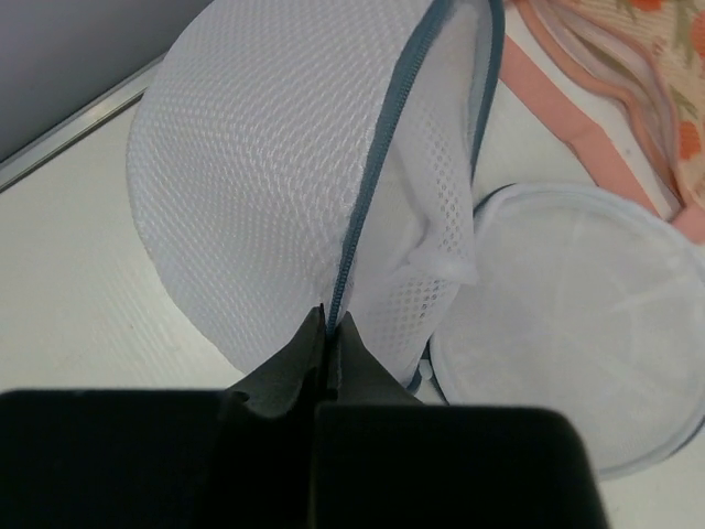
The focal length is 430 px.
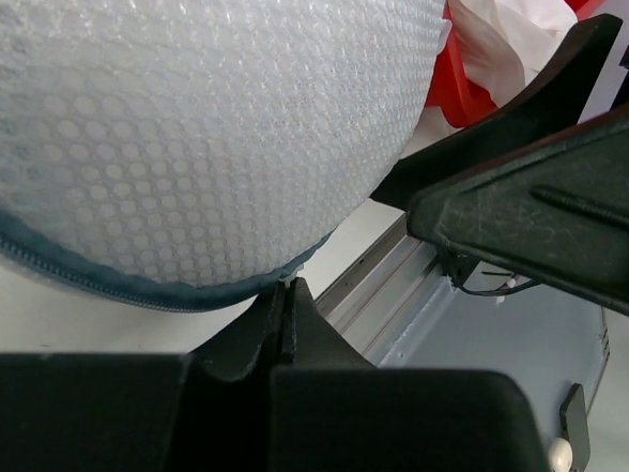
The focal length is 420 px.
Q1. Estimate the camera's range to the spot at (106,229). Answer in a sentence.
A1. The spot at (106,229) is at a depth of 7.7 cm.

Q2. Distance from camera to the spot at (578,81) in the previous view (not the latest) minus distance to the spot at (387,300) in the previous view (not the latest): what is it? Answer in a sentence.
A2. Subtracting the depth of the spot at (387,300) in the previous view (not the latest) from that of the spot at (578,81) in the previous view (not the latest) gives 7.0 cm.

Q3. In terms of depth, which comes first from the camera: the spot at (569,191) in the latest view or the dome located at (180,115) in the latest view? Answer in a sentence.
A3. Between the spot at (569,191) in the latest view and the dome located at (180,115) in the latest view, the lens is nearest to the dome located at (180,115) in the latest view.

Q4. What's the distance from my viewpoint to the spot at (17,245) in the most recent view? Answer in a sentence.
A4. The distance from the camera to the spot at (17,245) in the most recent view is 6.8 cm.

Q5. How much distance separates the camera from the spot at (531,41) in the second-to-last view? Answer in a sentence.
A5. From the look of it, the spot at (531,41) in the second-to-last view is 25.0 cm from the camera.

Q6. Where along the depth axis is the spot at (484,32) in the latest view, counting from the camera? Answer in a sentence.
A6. The estimated depth of the spot at (484,32) in the latest view from the camera is 23.1 cm.

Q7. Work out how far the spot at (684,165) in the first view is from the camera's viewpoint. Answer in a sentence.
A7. The estimated depth of the spot at (684,165) in the first view from the camera is 24.1 cm.

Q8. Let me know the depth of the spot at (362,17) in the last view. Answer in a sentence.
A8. Looking through the camera, the spot at (362,17) in the last view is about 9.5 cm away.

